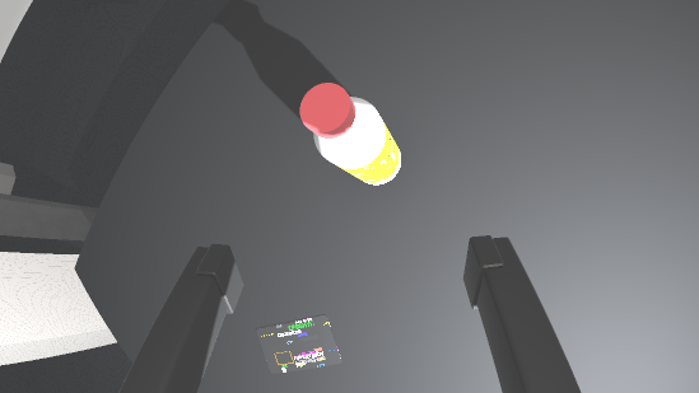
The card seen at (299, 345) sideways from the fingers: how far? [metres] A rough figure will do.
0.06m left.
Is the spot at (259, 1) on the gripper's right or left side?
Left.
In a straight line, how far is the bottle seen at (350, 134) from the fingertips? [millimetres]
About 109mm.
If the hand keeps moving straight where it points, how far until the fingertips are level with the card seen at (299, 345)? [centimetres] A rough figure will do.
About 12cm.
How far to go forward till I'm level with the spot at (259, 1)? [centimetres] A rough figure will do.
About 38cm.
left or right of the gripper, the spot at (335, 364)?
Left.
